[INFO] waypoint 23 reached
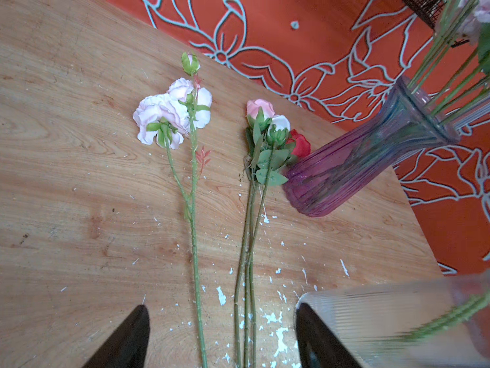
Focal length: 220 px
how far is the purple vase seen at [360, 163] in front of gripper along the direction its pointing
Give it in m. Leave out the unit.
0.236
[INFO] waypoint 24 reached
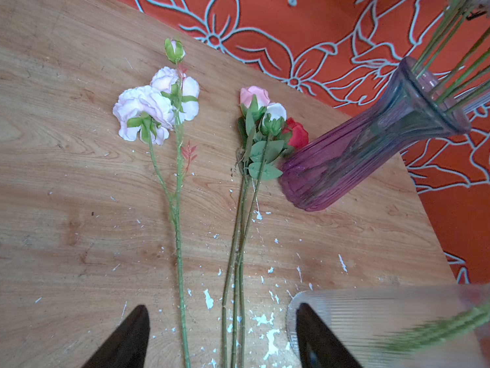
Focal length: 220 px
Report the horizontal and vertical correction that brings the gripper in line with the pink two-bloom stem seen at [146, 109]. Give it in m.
0.091 to the left, then 0.047 up
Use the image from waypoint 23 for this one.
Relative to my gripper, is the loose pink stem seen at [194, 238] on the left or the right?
left
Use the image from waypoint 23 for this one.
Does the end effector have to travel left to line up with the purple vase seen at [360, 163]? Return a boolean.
false
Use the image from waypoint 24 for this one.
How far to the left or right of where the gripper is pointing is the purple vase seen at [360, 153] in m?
0.188 to the right
